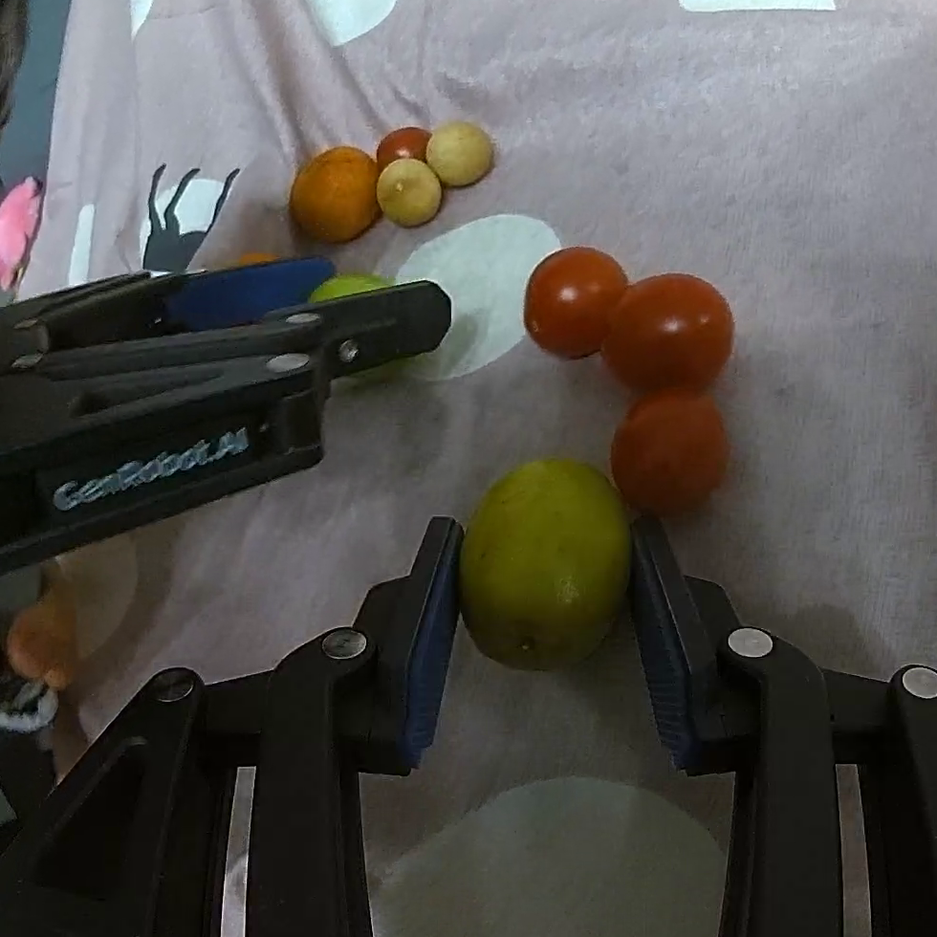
The yellow-green fruit at 546,543 width?
a: 0.223 metres
b: 0.060 metres
c: 0.116 metres
d: 0.031 metres
d
How far does the tomato at 577,284 lie from the point of view of this shot?
a: 0.144 metres
b: 0.498 metres
c: 0.268 metres
a
Measure the tomato at 577,284 to the yellow-green fruit at 546,543, straight line.
a: 0.048 metres
b: 0.068 metres
c: 0.024 metres
d: 0.034 metres
b
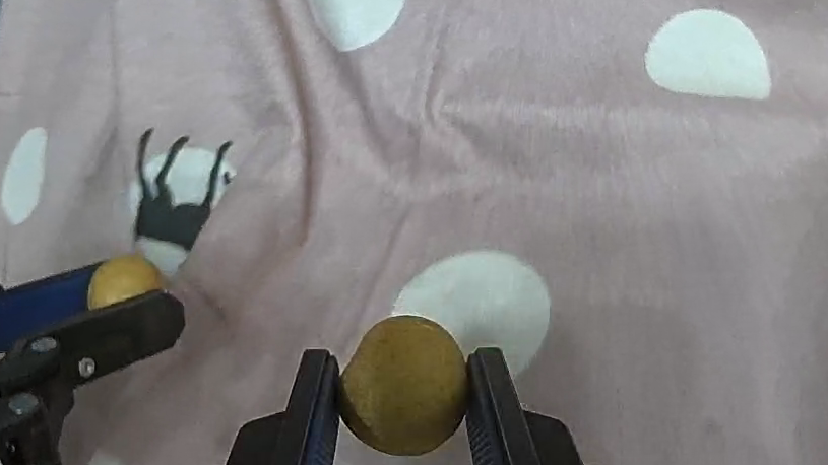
How far does the yellow-green fruit at 402,400 lie from the point of view of this shot?
a: 0.109 metres
b: 0.064 metres
a
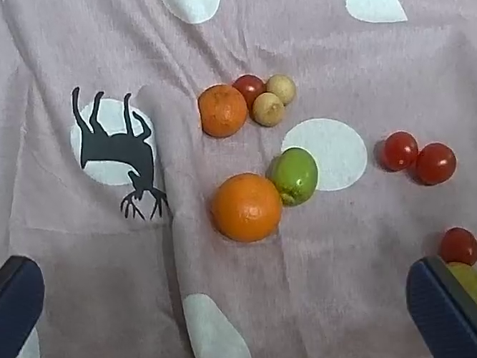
How far does the red tomato at 457,248 lie from the point of view of this shot?
a: 0.131 metres
b: 0.254 metres
b
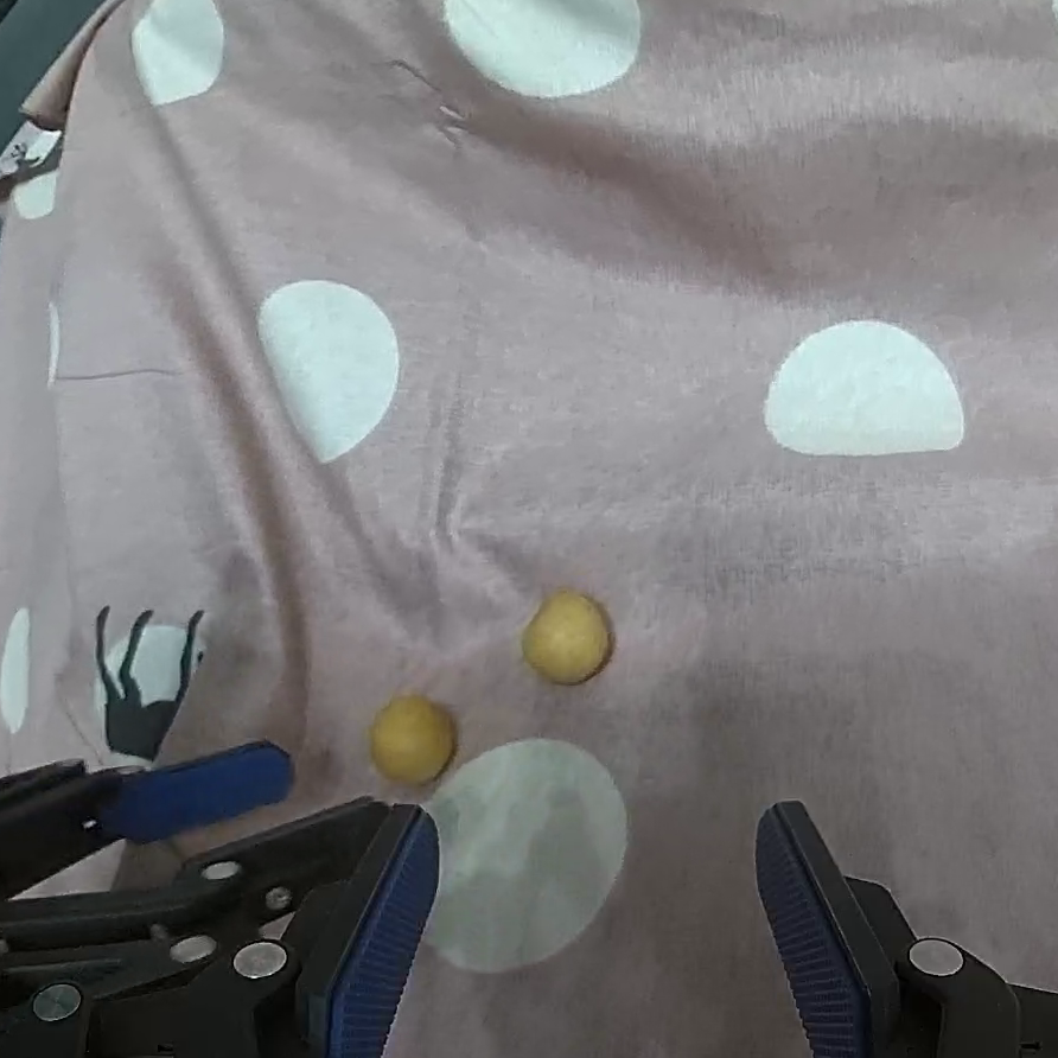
How far does the yellow-green fruit at 569,637 lie from the point of view of this shot?
a: 0.521 metres
b: 0.335 metres
c: 0.810 metres
d: 0.215 metres
d
